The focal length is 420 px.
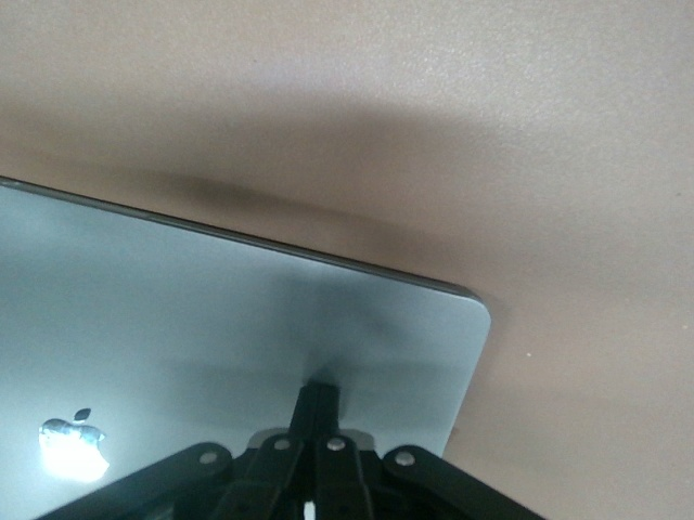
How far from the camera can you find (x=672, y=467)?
0.553 ft

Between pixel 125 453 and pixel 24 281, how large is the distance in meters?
0.09

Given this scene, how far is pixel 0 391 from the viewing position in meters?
0.18

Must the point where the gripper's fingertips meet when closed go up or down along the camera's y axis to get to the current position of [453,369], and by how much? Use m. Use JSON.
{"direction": "up", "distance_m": 0.021}

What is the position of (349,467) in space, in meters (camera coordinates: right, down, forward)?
(0.000, 0.052, 0.105)

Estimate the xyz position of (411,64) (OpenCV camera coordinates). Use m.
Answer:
(0.019, -0.062, 0.130)

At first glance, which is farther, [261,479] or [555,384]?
[555,384]

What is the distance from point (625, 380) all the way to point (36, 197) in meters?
0.23

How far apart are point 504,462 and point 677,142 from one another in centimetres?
13.5

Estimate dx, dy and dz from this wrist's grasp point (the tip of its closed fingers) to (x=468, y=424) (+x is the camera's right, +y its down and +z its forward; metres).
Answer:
(0.060, 0.007, 0.008)

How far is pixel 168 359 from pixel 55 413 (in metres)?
0.06

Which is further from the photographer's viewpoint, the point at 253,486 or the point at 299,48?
the point at 299,48

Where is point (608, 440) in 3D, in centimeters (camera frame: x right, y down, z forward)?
(10.4, 7.2, 16.7)

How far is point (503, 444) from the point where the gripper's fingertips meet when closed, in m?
0.08

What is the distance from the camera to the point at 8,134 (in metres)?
0.15

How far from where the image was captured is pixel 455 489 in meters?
0.10

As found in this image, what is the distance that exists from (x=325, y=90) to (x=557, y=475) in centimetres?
17.9

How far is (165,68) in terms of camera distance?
13.7 cm

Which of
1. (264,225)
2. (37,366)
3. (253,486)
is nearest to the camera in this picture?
(253,486)

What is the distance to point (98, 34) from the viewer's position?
13.6 cm

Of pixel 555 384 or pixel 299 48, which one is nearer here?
pixel 299 48

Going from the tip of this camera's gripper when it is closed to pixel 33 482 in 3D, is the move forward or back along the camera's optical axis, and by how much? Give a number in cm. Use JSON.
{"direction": "forward", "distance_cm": 3.0}

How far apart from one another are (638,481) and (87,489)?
242 mm

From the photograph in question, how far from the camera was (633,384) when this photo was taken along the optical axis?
0.520 feet

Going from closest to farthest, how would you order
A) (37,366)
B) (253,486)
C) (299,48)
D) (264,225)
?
1. (253,486)
2. (299,48)
3. (264,225)
4. (37,366)

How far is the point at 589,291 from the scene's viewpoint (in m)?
0.15

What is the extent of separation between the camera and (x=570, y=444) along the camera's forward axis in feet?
0.56
